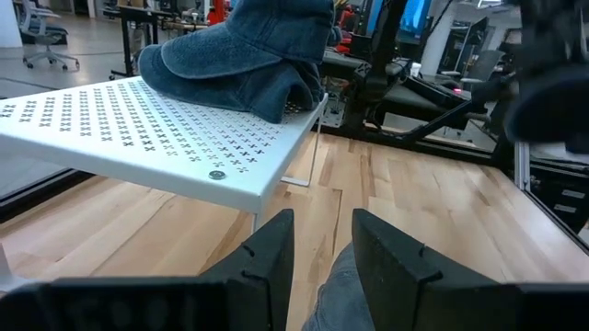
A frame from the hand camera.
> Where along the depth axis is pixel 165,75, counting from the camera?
Maybe 313 mm.
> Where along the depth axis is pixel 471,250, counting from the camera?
Maybe 349 mm.
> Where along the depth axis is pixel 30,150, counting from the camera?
Maybe 177 mm.
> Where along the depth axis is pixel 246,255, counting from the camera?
Maybe 69 mm.
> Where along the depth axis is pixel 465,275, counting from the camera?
Maybe 61 mm.
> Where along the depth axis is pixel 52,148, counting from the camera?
Maybe 175 mm.
